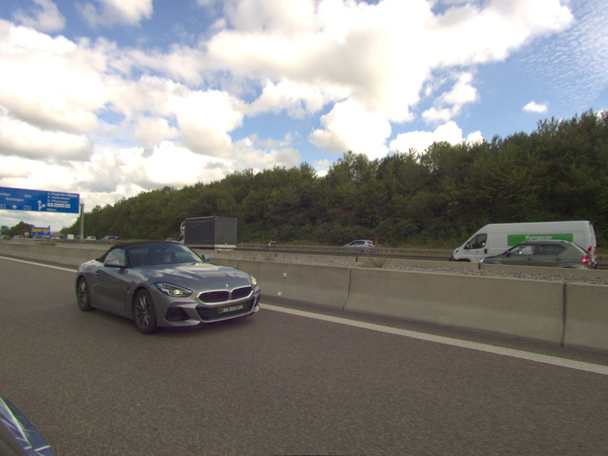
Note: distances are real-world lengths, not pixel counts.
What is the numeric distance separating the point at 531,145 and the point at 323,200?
1280 inches

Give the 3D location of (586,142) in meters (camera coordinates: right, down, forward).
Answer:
(31.75, -9.34, 41.76)

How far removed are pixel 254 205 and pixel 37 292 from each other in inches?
2733

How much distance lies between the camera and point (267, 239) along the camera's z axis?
72652 millimetres

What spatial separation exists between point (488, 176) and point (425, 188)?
60.6 ft

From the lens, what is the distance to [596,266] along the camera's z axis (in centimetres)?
1188

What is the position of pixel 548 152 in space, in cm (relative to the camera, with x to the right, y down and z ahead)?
(2811, -847, 4286)

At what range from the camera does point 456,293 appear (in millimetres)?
5835

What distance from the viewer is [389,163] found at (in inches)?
2748

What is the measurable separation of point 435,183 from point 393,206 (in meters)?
10.1

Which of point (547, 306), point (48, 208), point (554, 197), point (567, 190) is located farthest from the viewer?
point (48, 208)

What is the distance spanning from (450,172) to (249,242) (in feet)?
110

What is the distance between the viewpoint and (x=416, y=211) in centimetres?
5320

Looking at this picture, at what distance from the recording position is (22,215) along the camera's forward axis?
71.1 metres

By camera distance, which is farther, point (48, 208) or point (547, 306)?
point (48, 208)

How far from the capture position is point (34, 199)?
7247 centimetres

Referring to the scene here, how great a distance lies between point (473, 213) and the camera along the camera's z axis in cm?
5131

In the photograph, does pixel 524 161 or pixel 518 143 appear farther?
pixel 518 143

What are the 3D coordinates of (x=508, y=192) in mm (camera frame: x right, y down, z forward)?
(24603, -4103, 44974)

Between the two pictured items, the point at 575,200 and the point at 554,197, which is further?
the point at 554,197

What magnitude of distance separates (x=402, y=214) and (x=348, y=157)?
23.6 m

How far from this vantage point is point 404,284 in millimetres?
6457

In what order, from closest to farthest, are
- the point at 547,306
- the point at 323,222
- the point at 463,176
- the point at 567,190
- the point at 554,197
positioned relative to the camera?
the point at 547,306
the point at 567,190
the point at 554,197
the point at 463,176
the point at 323,222
